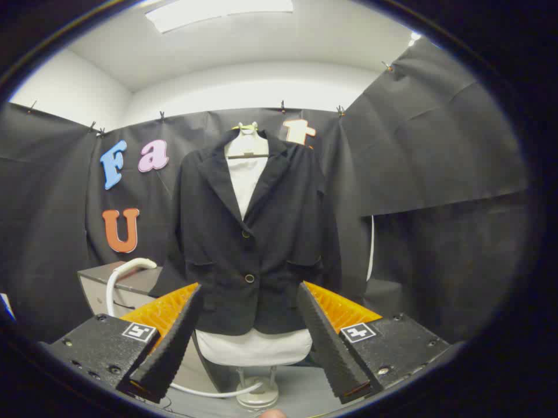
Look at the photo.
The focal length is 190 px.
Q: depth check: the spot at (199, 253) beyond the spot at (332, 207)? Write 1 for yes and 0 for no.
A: 0
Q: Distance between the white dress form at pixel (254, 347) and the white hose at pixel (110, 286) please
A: Roughly 0.514 metres.
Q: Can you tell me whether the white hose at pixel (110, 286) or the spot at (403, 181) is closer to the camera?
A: The white hose at pixel (110, 286).
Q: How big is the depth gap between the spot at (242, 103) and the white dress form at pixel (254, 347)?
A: Roughly 0.687 metres.
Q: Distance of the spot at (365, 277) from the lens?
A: Roughly 0.901 metres.
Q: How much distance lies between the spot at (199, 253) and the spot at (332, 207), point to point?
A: Roughly 0.390 metres.
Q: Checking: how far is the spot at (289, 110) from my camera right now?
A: Roughly 1.063 metres.
